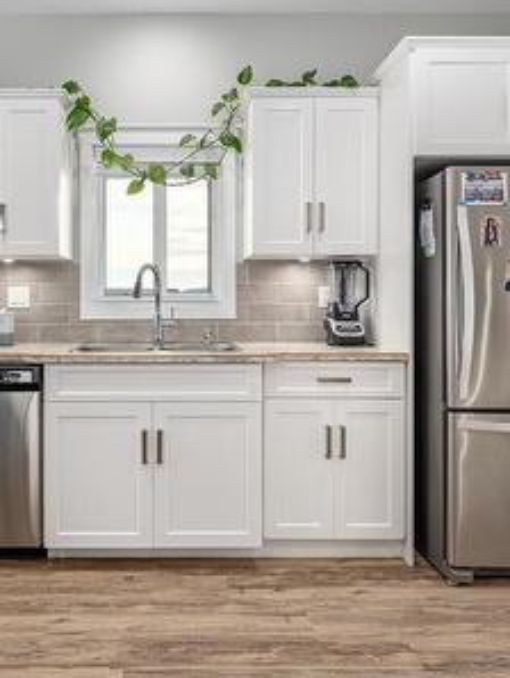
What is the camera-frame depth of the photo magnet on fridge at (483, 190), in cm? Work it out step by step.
Edges: (459, 187), (507, 187)
Physical size parallel to the image plane ~ 19.0 cm
Apparent size = 507 - 459 = 48 px
Focal length ~ 790 px
Distance = focal length * physical size / apparent size = 790 * 19.0 / 48 = 312.7 cm
